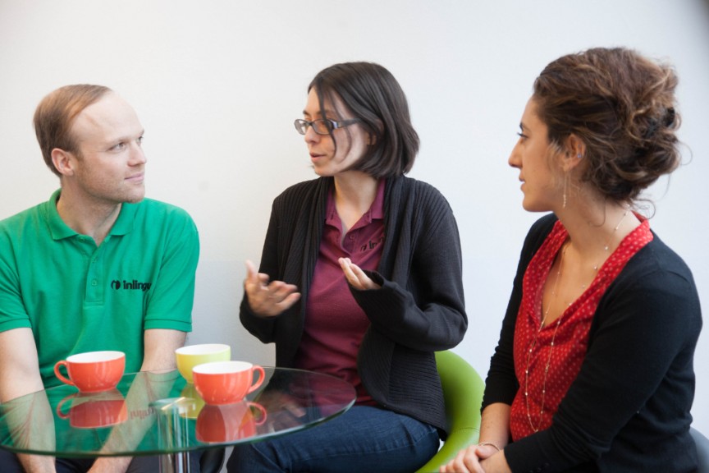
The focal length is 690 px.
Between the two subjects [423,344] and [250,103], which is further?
[250,103]

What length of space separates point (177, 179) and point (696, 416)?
194 cm

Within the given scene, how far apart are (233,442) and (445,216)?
950mm

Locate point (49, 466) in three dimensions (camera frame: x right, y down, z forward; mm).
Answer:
(-751, 565, 1702)

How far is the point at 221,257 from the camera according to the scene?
232 centimetres

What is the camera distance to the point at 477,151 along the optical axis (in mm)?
2299

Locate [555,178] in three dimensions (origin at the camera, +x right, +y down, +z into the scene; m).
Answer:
(0.40, -0.11, 1.37)

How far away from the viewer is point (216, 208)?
2.31m

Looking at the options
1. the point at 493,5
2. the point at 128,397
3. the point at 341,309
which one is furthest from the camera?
the point at 493,5

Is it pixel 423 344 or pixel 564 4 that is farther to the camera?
pixel 564 4

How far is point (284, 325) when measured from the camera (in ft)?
6.28

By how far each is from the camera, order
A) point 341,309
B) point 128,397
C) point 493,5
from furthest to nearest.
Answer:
1. point 493,5
2. point 341,309
3. point 128,397

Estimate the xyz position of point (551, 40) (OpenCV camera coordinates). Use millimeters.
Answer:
(647, -644, 2273)

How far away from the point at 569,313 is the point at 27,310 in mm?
1486

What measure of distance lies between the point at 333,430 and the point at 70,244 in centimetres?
95

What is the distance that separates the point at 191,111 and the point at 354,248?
78 cm

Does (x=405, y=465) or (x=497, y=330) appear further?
(x=497, y=330)

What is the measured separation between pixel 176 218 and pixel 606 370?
135 cm

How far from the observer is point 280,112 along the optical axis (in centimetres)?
228

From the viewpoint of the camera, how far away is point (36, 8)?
2.28 metres

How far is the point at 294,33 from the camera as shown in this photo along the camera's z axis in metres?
2.26

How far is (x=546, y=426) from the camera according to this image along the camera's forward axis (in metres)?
1.41

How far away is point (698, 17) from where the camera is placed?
2.27 metres
